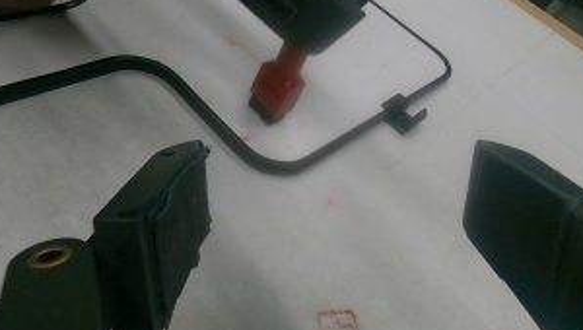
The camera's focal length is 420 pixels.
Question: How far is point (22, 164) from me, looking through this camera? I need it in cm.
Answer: About 13.8cm.

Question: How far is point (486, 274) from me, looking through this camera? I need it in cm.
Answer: About 16.6cm.

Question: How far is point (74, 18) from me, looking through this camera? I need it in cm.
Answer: About 18.1cm.

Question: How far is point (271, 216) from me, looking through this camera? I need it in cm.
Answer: About 15.3cm.

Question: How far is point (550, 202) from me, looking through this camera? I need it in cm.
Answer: About 6.8cm.

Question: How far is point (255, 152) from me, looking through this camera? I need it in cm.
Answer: About 16.5cm.

